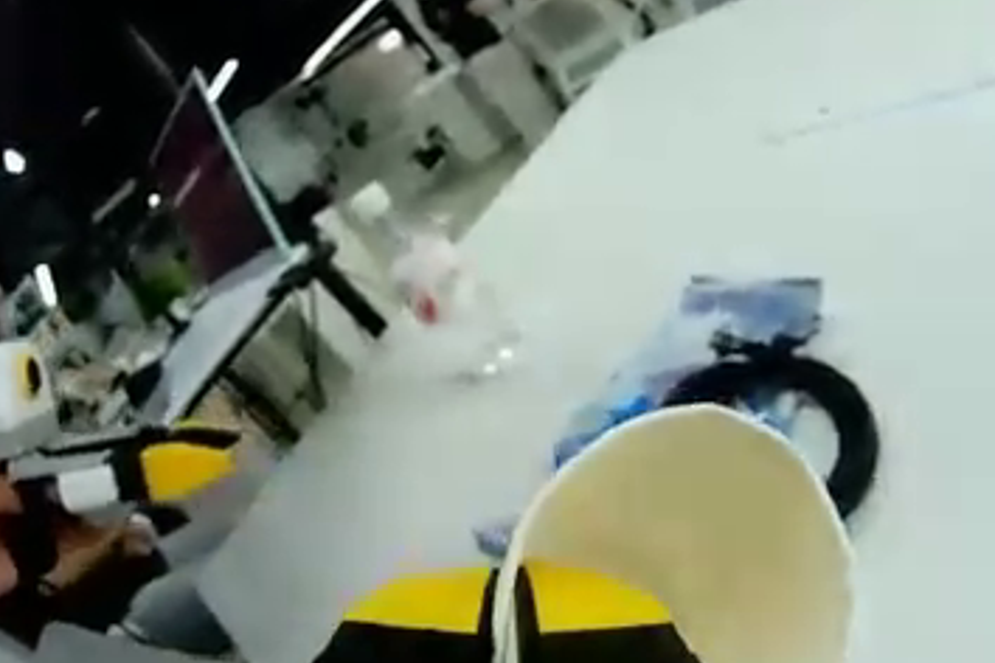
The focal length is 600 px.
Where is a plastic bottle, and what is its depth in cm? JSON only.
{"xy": [476, 338], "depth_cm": 47.7}
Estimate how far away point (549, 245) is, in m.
0.629
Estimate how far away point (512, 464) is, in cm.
38.2
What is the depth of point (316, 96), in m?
4.869
